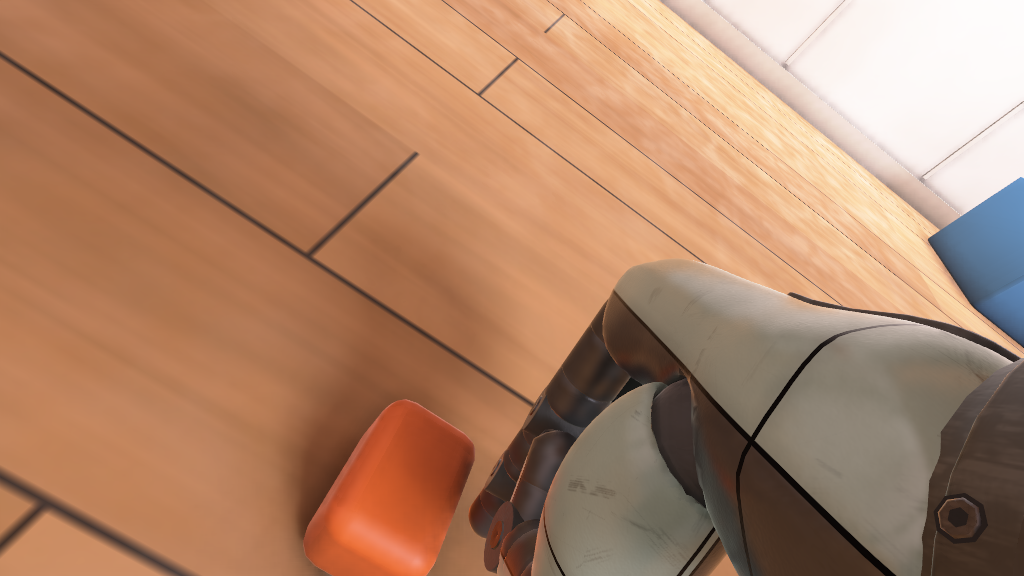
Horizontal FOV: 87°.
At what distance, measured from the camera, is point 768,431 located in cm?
6.5

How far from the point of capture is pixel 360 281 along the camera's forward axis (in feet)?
0.790

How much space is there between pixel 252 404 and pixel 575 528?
135mm

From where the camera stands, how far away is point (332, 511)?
0.476 feet

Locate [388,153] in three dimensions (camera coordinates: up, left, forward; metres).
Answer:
(0.077, 0.071, 0.311)

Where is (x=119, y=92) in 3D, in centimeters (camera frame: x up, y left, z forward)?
(8.5, 17.0, 23.4)

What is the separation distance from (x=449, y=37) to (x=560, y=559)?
0.453 metres

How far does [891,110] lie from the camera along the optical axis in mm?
1206

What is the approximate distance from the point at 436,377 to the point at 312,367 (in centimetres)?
5.2

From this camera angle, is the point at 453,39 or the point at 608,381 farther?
the point at 453,39

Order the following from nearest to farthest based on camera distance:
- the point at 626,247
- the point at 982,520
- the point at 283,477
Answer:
1. the point at 982,520
2. the point at 283,477
3. the point at 626,247

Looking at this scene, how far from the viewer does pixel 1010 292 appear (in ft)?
2.961

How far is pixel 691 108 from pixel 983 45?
0.826 metres

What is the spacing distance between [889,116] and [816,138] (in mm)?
204

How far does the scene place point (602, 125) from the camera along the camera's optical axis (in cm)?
52.4

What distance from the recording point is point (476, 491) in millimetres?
207

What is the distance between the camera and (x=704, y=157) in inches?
25.15

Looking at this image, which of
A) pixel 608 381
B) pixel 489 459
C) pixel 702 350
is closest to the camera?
pixel 702 350

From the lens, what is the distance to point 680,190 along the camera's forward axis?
528 millimetres

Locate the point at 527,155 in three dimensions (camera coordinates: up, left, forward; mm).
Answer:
(98, -11, 401)

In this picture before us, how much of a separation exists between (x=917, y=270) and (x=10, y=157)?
108.9cm

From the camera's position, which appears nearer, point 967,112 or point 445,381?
point 445,381

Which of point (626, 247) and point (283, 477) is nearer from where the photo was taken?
point (283, 477)
